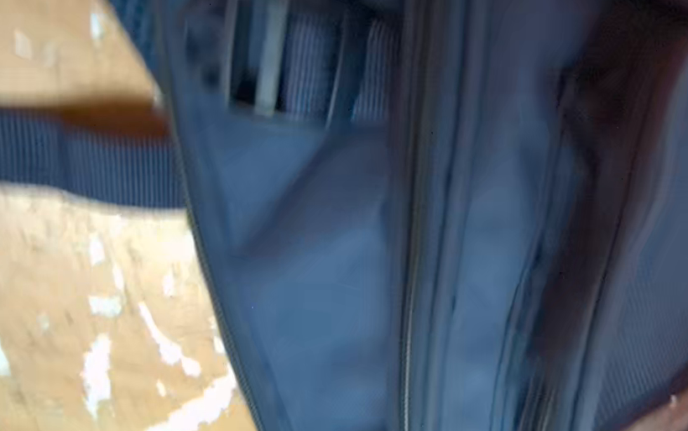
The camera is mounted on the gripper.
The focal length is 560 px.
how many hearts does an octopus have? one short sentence An octopus has three hearts.
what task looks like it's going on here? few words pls Handling a zippered bag
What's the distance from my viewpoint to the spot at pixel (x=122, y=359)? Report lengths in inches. The depth is 10 inches.
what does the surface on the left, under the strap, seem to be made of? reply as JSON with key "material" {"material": "wood"}
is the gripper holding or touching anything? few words Can't tell, gripper not clearly visible
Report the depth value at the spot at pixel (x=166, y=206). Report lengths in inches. 9 inches or so.
